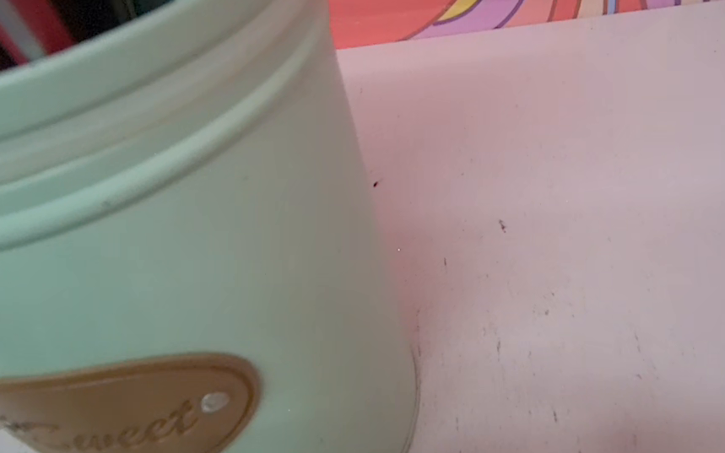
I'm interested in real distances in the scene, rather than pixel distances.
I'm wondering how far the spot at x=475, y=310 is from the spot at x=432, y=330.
About 19 millimetres
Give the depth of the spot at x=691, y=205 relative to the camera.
About 243 millimetres
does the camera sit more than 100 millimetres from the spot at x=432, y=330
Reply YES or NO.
YES
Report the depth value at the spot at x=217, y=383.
About 123 millimetres
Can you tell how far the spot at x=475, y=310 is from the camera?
About 231 millimetres
